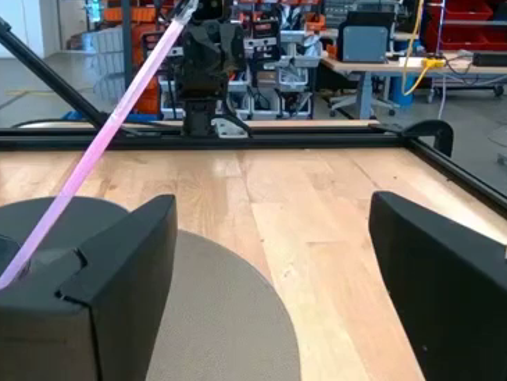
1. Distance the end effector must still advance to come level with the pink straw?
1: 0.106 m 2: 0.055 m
1: 0.106 m
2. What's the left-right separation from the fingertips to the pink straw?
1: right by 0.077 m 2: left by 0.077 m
2: left by 0.077 m
